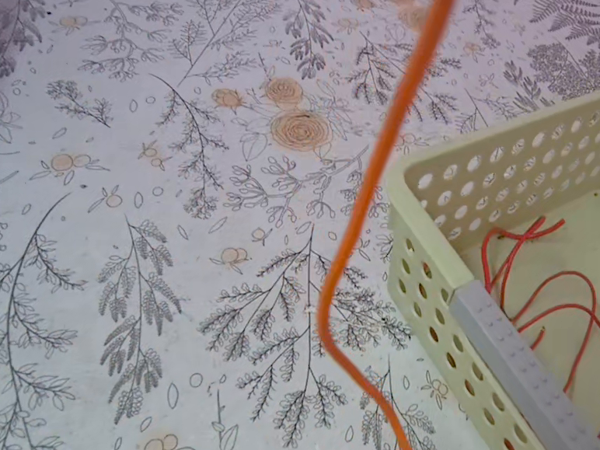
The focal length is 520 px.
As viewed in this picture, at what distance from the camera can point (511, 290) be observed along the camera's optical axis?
0.281m

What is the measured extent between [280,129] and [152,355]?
0.543ft

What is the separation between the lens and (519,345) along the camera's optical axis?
16.9 cm

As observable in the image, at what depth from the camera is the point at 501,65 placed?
0.428 meters

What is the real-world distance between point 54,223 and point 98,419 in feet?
0.368

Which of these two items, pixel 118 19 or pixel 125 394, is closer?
pixel 125 394

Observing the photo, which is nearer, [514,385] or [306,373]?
[514,385]

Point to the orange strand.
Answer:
(388, 130)

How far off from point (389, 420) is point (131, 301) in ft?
0.456

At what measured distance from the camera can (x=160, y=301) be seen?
28.2 centimetres

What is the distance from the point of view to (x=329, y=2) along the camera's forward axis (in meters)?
0.473

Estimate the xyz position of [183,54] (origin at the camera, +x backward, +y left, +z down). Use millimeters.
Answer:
(-415, 78, -114)

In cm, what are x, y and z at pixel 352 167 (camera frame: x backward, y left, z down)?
(-34.5, -3.7, -3.4)

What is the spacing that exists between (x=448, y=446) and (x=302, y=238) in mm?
135

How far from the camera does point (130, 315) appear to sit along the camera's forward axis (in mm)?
278

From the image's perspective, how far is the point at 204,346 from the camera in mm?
266

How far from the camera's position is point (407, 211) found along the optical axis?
0.687ft

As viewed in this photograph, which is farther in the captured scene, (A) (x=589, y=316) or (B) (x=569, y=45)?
(B) (x=569, y=45)
